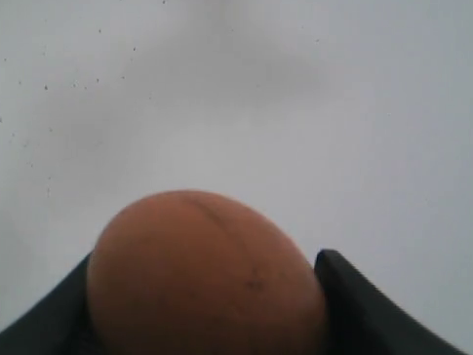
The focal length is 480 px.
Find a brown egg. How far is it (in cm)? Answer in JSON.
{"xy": [207, 301], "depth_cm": 8.1}
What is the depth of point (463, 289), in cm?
33.0
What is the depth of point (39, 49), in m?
0.441
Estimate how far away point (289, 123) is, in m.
0.356
